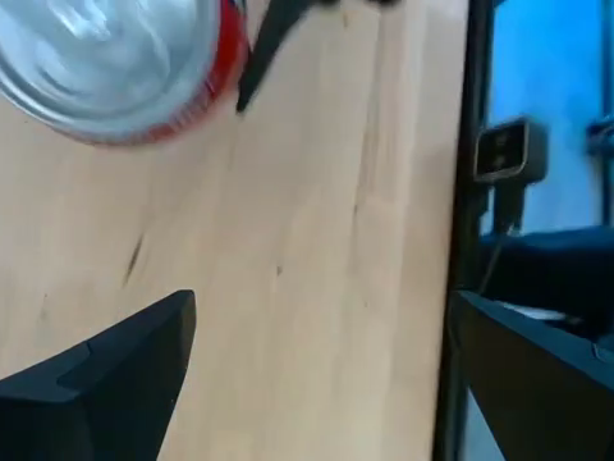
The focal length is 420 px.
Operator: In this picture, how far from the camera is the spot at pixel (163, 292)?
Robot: 23.1 cm
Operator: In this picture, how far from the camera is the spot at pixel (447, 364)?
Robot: 32.3 cm
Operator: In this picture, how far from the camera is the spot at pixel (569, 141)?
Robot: 189.8 cm
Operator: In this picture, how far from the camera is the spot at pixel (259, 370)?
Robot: 25.2 cm
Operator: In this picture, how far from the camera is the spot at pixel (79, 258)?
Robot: 21.4 cm
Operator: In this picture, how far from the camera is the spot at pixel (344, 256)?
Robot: 29.1 cm
